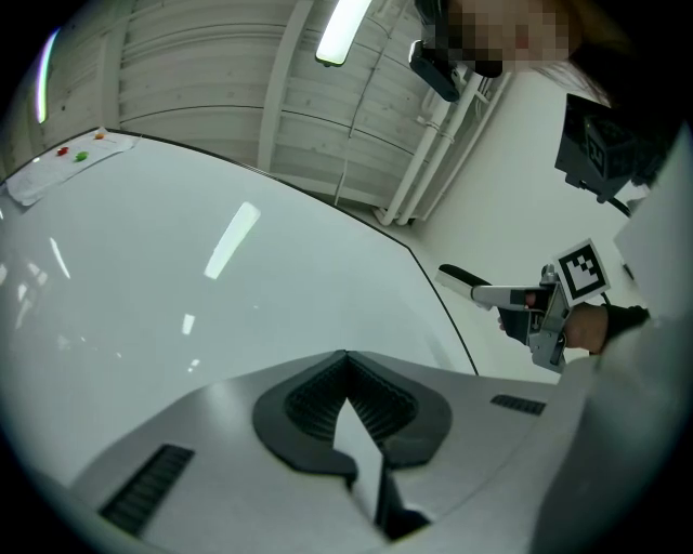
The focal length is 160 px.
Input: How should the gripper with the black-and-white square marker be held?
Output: By its handle, keeping the marker uncovered.
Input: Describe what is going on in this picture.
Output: A wide-angle camera on a gripper looks across a glossy white surface in a room with a pale ceiling and exposed pipes. At the right, a person with a blurred face holds another gripper that has a black-and-white square marker on it. A few small coloured items sit on something white at the far left of the surface.
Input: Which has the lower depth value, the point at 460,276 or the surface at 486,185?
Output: Pretty sure it's the point at 460,276.
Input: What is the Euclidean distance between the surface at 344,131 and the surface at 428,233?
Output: 1335 millimetres
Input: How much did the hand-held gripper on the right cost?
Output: The photo doesn't show what it cost.
